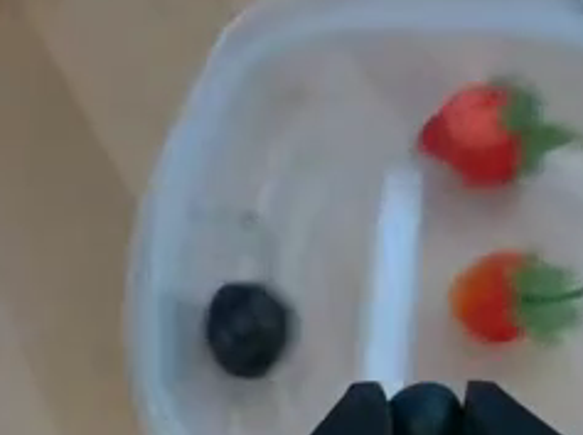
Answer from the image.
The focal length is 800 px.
the red strawberry at pixel [488, 136] - width - 3.4 centimeters
object width the small dark blue berry at pixel [242, 325] - 2.2 centimeters
camera-to-red strawberry at pixel [488, 136] distance - 23.9 centimeters
